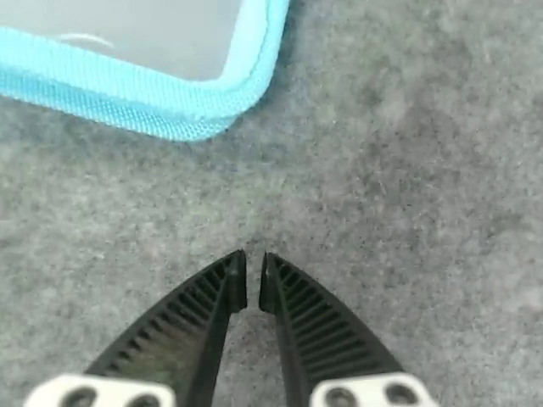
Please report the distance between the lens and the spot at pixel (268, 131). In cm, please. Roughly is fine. 14 cm
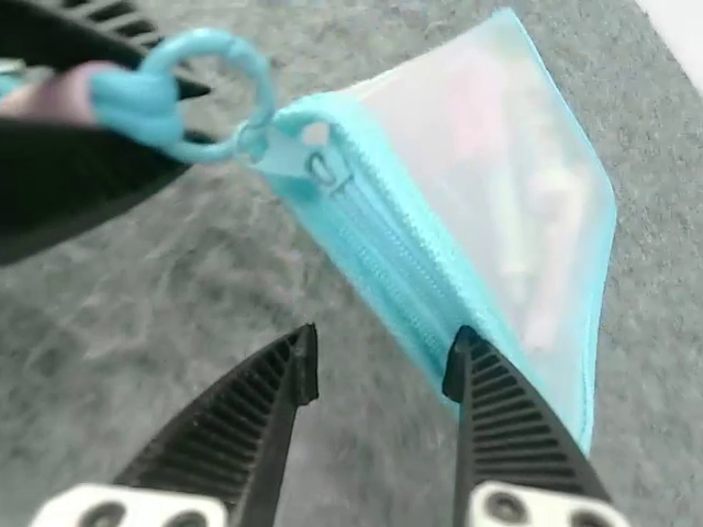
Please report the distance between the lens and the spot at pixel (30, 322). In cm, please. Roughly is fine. 17 cm
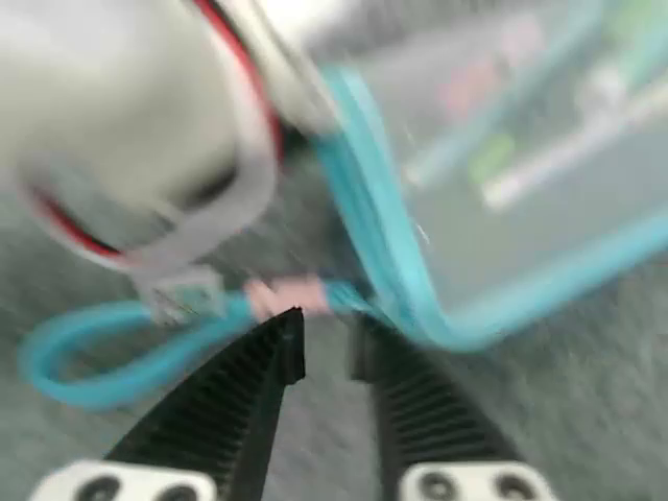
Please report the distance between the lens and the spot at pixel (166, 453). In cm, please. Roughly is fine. 8 cm
